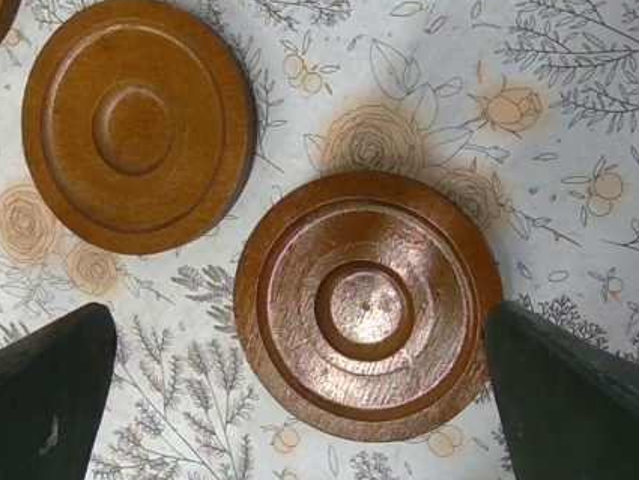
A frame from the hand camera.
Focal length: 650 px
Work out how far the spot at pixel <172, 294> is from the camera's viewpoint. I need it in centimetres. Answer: 29.4 cm
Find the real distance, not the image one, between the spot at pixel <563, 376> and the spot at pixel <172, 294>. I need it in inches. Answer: 8.5 in
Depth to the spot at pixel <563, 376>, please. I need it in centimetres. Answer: 10.6 cm
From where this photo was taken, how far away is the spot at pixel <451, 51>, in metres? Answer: 0.248 m
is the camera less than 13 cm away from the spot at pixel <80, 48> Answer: no
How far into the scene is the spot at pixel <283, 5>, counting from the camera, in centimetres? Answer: 26.3 cm
